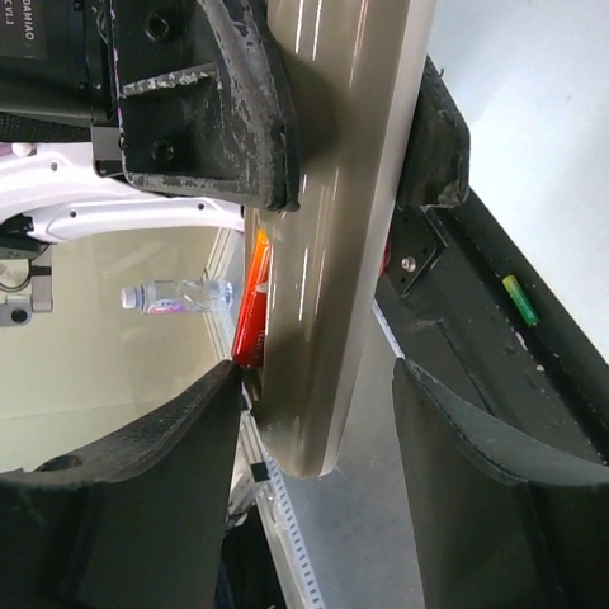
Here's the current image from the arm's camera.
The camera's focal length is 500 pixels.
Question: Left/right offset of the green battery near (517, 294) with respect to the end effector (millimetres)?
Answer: It's 153mm right.

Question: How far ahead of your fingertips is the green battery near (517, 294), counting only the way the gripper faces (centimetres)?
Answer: It's 16.9cm.

